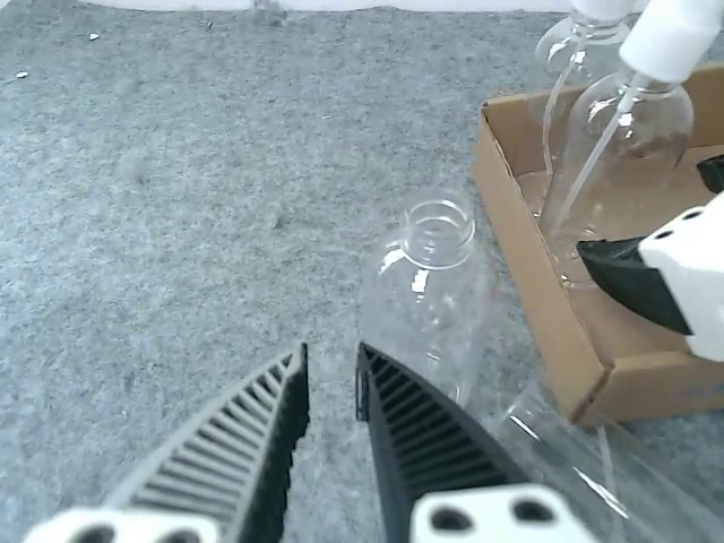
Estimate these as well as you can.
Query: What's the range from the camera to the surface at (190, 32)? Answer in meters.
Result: It's about 0.403 meters away.
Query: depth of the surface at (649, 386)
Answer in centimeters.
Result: It's about 19.5 centimeters away.
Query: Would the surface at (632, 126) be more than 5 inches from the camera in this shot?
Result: Yep.
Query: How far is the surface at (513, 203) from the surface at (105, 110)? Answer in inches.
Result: Roughly 11.0 inches in a straight line.
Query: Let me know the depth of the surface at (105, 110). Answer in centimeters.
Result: 35.1 centimeters from the camera.
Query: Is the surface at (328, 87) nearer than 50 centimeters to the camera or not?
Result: Yep.
